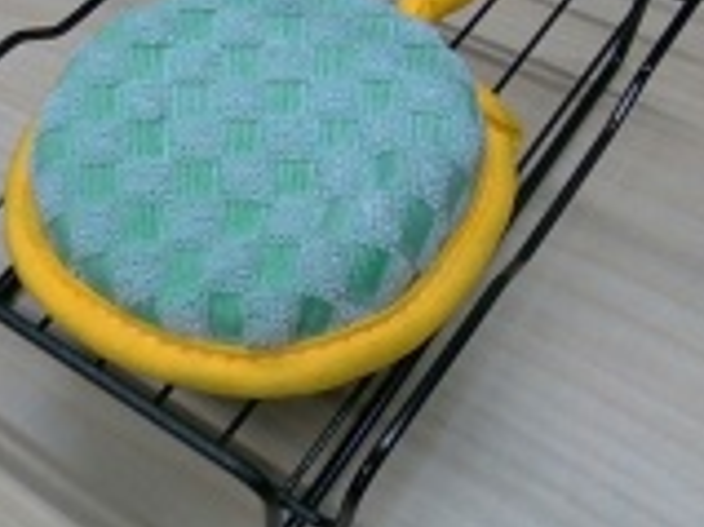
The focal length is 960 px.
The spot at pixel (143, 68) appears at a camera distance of 225 millimetres.
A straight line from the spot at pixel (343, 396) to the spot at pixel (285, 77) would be 83 millimetres long.
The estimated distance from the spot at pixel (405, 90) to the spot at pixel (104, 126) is 69 millimetres.
